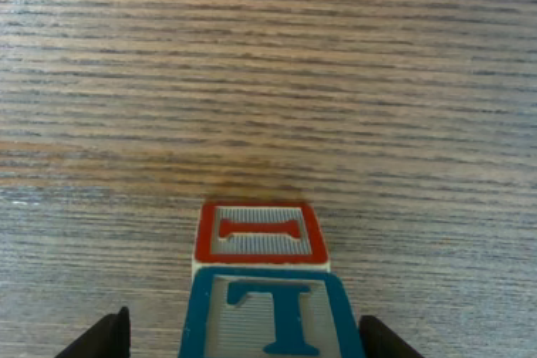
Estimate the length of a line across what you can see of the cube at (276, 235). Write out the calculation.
Actual size ≈ 2.9 cm
Edge pixels: (197, 238), (321, 234)
Apparent size = √((321 - 197)² + (238 - 234)²) = 124 px
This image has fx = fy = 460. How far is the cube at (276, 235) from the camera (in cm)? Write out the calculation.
Depth = focal length × actual size / apparent size = 460 × 2.9 / 124 = 10.8 cm
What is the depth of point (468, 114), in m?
0.116
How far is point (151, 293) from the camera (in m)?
0.138
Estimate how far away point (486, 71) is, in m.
0.112
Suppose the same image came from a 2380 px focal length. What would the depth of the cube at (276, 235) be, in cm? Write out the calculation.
Depth = focal length × actual size / apparent size = 2380 × 2.9 / 124 = 55.7 cm
